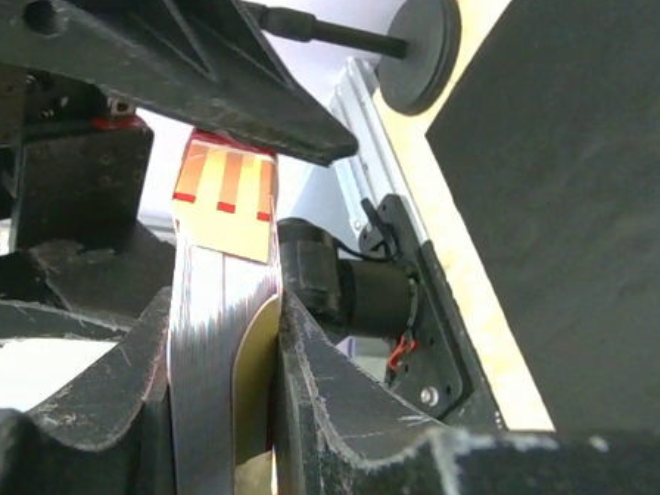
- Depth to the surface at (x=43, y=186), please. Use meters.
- Looks like 0.196m.
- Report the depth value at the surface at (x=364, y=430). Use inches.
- The camera is 2.9in from the surface at (x=364, y=430).
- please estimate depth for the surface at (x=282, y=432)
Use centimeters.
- 11.3cm from the camera.
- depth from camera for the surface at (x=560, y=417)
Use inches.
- Depth: 15.8in.
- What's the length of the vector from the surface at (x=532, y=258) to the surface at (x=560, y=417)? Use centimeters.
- Somewhere around 9.9cm.
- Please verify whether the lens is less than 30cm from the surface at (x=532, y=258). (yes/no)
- no
